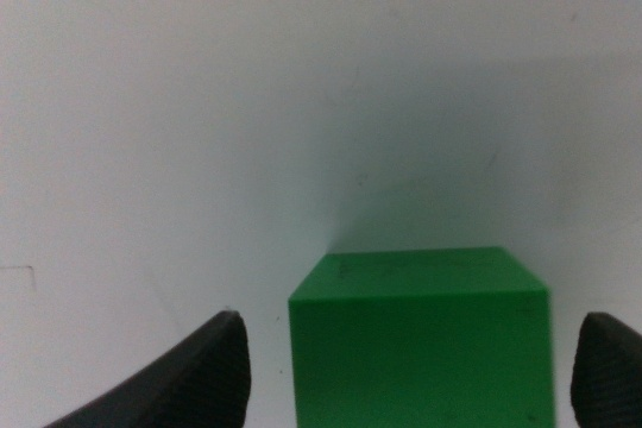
Q: Looking through the wrist camera, do I go up or down to face the green cube head-on?
A: up
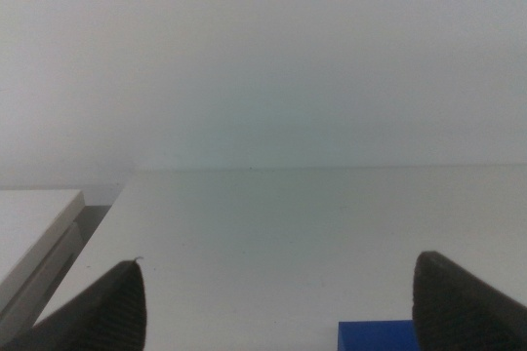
Q: Looking through the wrist camera, do I go up or down to face the blue block head-on?
A: down
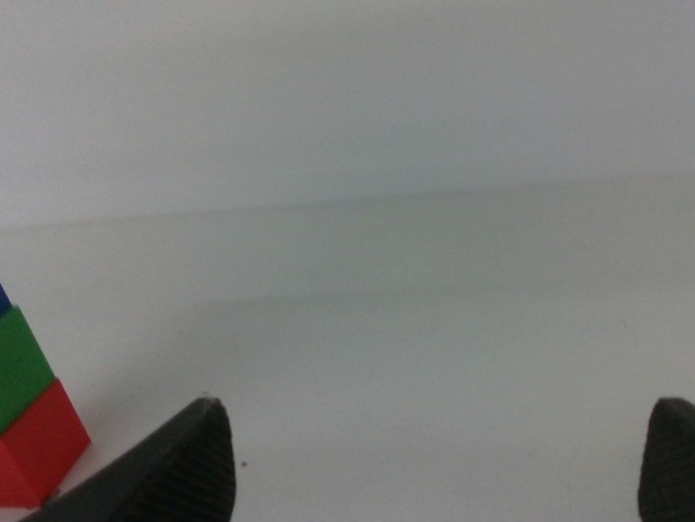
Q: Looking through the wrist camera, do I go up or down to face the red cube head-on?
A: down
